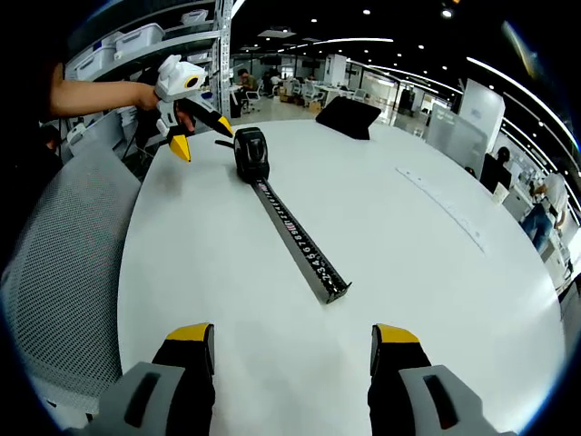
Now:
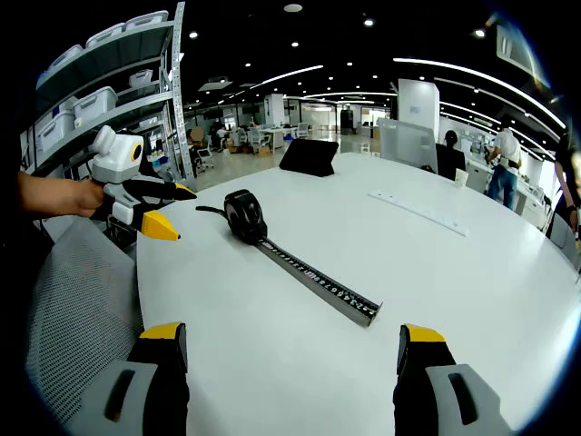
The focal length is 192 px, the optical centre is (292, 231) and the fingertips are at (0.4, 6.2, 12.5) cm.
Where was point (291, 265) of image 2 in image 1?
[276, 212]
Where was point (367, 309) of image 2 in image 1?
[332, 283]
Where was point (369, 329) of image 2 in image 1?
[328, 307]
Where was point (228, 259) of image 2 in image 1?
[222, 192]
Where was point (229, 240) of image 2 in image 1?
[230, 174]
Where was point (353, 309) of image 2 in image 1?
[317, 278]
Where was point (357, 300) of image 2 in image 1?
[326, 269]
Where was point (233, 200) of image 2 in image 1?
[240, 135]
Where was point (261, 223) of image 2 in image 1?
[264, 164]
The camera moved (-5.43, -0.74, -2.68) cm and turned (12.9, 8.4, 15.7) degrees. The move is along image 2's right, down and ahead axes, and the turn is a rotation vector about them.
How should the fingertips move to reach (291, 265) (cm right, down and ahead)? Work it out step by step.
Same point in image 1: (276, 212)
Lens distortion: small
Without the rotation = (276, 212) rotated by (-12.9, -8.4, -15.7) degrees = (248, 264)
Shift in x = 248 - 291 = -43 px
Pixels from centre = 248 - 292 = -44 px
Depth = (focal length * move right - pixels from centre * move ahead) / shift = (192 * (-5.43) - (-44) * (-2.68)) / (-43) = (-1042.56 - 117.92) / (-43) = -1160.48 / (-43) = 27.0 cm
Right of the camera = (x - centre x) * depth / focal length = (291 - 292) * 27.0 / 192 = -0.1 cm
Down from the camera = (y - centre y) * depth / focal length = (265 - 231) * 27.0 / 192 = 4.8 cm
Offset = (right, down, depth) - fingertips = (-0.1, 4.8, 27.0) - (0.4, 6.2, 12.5) = (-0.5, -1.4, 14.5) cm
Between the fingers? no
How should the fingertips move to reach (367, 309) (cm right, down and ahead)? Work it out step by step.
Same point in image 1: (332, 283)
Lens distortion: too large to triangulate
Depth: about 19.3 cm
Right of the camera: about 8.5 cm
Down from the camera: about 8.8 cm
Offset = (right, down, depth) - fingertips = (8.5, 8.8, 19.3) - (0.4, 6.2, 12.5) = (8.1, 2.6, 6.8) cm
Between the fingers? no
